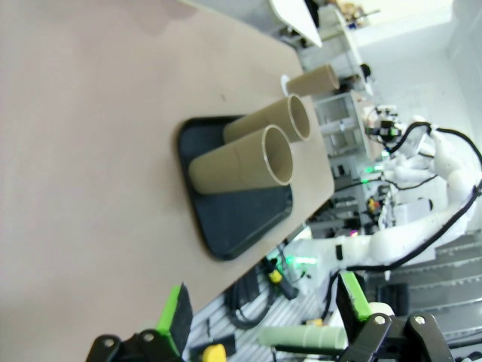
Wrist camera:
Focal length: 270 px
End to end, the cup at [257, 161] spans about 16.6 cm.
